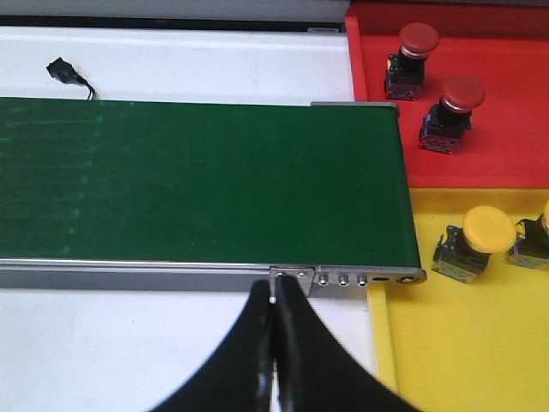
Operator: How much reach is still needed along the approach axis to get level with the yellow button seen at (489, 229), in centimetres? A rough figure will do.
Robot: 17
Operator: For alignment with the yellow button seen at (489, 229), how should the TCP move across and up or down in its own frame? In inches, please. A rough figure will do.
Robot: right by 6, then down by 2
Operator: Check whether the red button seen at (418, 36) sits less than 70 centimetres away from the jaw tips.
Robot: yes
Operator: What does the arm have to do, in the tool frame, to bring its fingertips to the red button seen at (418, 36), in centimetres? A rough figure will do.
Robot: right by 14, then up by 7, then forward by 33
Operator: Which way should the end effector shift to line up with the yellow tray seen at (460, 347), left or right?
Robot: right
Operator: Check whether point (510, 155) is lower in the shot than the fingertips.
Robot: no
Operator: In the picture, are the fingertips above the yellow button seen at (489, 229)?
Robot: no
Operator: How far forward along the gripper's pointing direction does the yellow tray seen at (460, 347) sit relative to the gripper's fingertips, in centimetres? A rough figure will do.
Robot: 17
